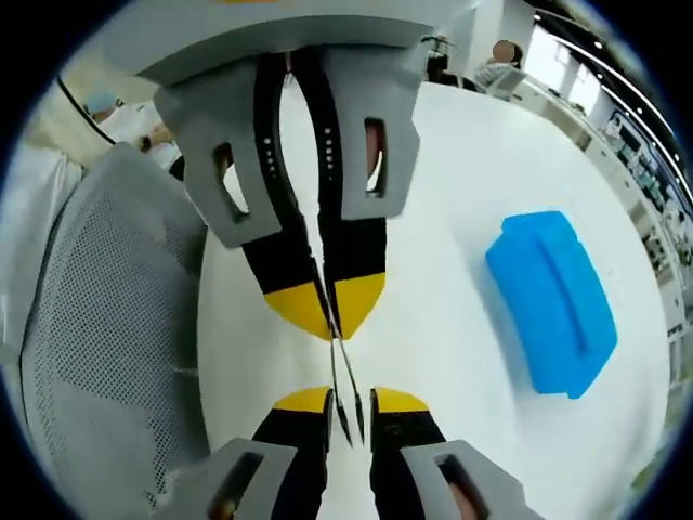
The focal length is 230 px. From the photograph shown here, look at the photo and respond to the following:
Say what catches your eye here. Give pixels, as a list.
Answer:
- container (552, 298)
- grey mesh chair (109, 326)
- tweezers (342, 414)

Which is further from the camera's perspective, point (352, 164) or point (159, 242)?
point (159, 242)

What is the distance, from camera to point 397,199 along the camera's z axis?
0.232ft

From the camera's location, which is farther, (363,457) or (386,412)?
(363,457)

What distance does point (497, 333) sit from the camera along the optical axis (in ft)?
0.552

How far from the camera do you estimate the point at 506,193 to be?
0.247 meters

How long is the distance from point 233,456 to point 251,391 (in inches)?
4.88

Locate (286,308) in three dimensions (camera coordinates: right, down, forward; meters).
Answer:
(-0.025, 0.012, 0.087)

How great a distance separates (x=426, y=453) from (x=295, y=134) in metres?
0.388

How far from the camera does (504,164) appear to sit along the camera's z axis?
281 mm

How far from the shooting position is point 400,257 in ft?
0.660

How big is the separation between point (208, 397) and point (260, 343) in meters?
0.069

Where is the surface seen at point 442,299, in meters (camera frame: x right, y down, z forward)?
(0.079, 0.018, 0.183)

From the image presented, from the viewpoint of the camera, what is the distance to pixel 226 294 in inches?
7.36

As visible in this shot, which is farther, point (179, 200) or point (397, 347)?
point (179, 200)

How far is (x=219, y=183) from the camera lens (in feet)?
0.193

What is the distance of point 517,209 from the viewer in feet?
0.770

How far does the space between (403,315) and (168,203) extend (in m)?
0.266
